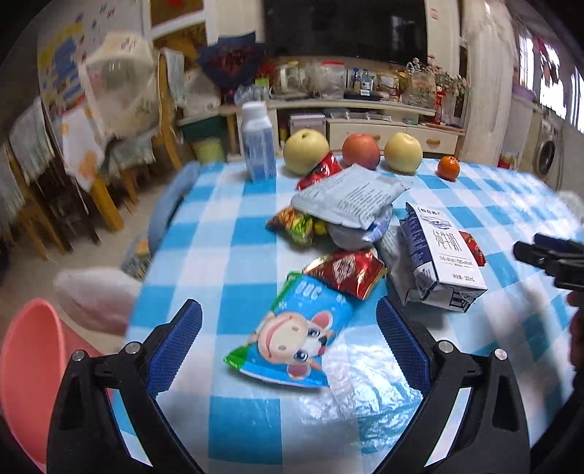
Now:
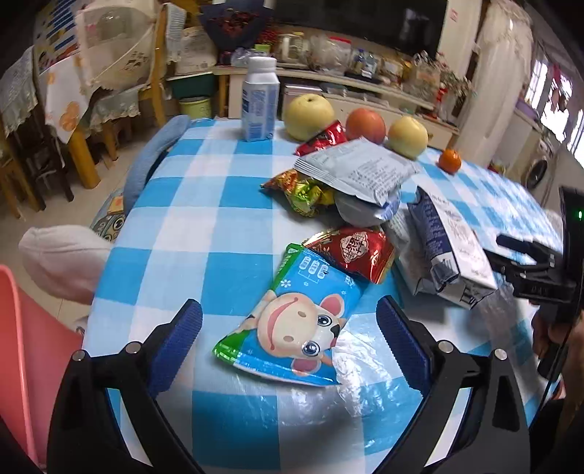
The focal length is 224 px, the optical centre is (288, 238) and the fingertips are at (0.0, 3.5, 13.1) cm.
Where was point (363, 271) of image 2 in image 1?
[351, 289]
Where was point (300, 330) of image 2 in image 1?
[293, 341]
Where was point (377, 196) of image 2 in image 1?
[362, 220]
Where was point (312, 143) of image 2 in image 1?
[309, 177]
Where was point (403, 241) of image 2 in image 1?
[393, 257]
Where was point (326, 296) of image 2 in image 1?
[317, 313]
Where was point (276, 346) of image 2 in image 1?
[273, 354]
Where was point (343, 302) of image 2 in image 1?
[332, 317]
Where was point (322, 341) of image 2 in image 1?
[311, 349]
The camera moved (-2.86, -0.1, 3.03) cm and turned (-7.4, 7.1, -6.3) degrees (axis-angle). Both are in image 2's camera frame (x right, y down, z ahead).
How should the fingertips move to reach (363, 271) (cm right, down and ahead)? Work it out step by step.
In image 1: (351, 289)
Lens distortion: small
With the camera's turn undone = (351, 289) rotated by (7.4, -7.1, 6.3) degrees = (317, 263)
Disparity in x = 317 - 363 = -46 px
Pixels from centre = 317 - 288 = 29 px
Depth = (focal length * move right - pixels from centre * move ahead) / disparity = (224 * (-2.86) - 29 * 3.03) / (-46) = (-640.64 - 87.87) / (-46) = -728.51 / (-46) = 15.8 cm
Right of the camera ~ 5.5 cm
Down from the camera ~ 2.5 cm
Offset = (right, down, depth) - fingertips = (5.5, 2.5, 15.8) - (0.0, 3.5, 13.1) = (5.5, -1.0, 2.7) cm
Between the fingers? no
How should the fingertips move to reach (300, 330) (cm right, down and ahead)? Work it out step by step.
In image 1: (293, 341)
Lens distortion: small
With the camera's turn undone = (293, 341) rotated by (7.4, -7.1, 6.3) degrees = (256, 307)
Disparity in x = 256 - 300 = -44 px
Pixels from centre = 256 - 288 = -32 px
Depth = (focal length * move right - pixels from centre * move ahead) / disparity = (224 * (-2.86) - (-32) * 3.03) / (-44) = (-640.64 - (-96.96)) / (-44) = -543.68 / (-44) = 12.4 cm
Right of the camera ~ 0.7 cm
Down from the camera ~ 5.4 cm
Offset = (right, down, depth) - fingertips = (0.7, 5.4, 12.4) - (0.0, 3.5, 13.1) = (0.7, 1.9, -0.7) cm
Between the fingers? maybe
